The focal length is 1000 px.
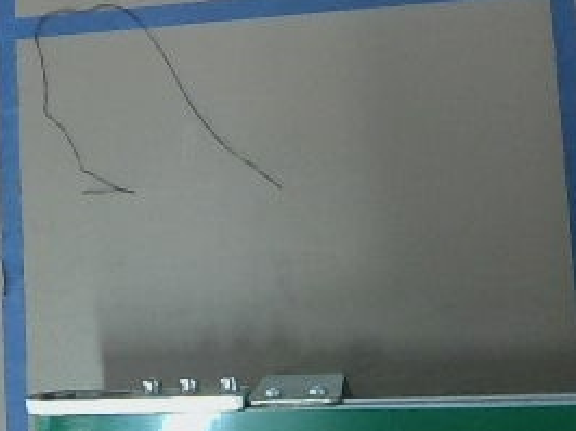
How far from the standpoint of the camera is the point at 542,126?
422 mm

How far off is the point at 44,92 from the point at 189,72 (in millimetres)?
66

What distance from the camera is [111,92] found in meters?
0.436

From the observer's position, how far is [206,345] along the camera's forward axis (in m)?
0.428

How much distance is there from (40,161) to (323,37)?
0.136 meters

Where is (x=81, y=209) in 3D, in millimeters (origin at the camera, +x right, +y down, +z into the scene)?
(-91, -3, 435)

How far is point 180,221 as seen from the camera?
0.432 metres

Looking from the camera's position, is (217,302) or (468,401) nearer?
(468,401)

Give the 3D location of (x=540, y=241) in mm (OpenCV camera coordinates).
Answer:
(103, 10, 420)

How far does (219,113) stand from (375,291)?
101 millimetres

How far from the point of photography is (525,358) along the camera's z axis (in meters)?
0.418

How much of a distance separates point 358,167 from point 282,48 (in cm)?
6.1

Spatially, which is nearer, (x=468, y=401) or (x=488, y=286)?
(x=468, y=401)

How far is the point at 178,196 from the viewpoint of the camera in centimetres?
43.2

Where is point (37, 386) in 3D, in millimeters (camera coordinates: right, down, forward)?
(-109, 75, 434)

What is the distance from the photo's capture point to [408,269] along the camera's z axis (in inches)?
16.67

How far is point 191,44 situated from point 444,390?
18.2 cm

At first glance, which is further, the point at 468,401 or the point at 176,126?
the point at 176,126

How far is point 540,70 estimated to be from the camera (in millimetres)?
423

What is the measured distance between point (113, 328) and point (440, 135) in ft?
0.531

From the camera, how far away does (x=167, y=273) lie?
431 millimetres
